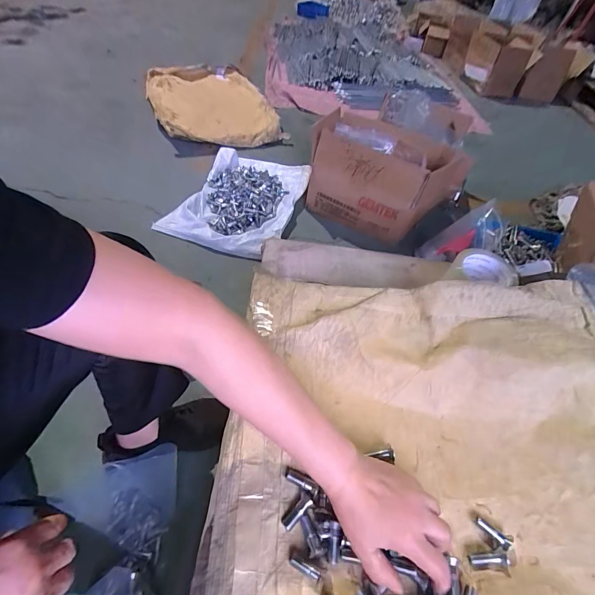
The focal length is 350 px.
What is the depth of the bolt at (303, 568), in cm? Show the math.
Endpoints: (289, 557), (319, 579)
Real size ≈ 3.4 cm
Apparent size = √((319 − 289)² + (579 − 557)²) = 37 px
Depth = focal length × real size ÷ apparent size = 350 × 3.4 ÷ 37 = 32.2 cm
